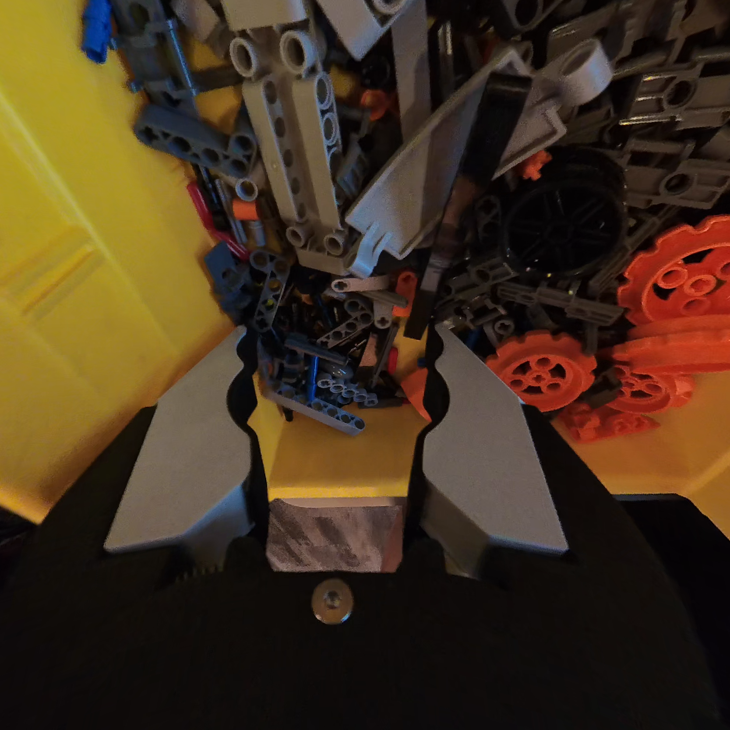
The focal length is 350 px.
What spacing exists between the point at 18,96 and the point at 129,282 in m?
0.041

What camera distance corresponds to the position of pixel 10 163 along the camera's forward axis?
0.064 metres

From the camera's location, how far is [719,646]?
245 mm

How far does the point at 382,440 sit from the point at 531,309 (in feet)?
0.310

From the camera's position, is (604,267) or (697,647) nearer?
(697,647)

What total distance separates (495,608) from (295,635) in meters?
0.028

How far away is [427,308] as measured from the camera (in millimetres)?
126

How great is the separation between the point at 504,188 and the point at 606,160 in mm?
25

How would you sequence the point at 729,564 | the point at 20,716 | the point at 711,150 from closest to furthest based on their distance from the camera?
the point at 20,716 < the point at 711,150 < the point at 729,564

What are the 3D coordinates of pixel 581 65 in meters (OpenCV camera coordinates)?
(0.044, -0.062, 0.074)

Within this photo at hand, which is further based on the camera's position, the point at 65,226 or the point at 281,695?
the point at 65,226

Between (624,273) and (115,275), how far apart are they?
6.08 inches

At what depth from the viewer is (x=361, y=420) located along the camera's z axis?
0.184 metres

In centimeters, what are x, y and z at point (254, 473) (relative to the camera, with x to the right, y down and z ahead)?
(-2.3, 2.3, 7.3)

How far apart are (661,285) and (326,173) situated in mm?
112

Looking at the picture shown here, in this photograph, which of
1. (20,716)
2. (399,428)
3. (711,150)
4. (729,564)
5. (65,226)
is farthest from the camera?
(729,564)

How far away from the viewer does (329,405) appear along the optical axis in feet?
0.583

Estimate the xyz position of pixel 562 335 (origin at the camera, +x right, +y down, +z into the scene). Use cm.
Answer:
(7.3, -1.1, 13.5)

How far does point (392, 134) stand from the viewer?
97 millimetres

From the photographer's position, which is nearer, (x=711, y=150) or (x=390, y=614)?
(x=390, y=614)

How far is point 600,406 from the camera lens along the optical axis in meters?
0.177

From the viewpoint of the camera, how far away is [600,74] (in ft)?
0.246

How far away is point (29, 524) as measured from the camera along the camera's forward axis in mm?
2282
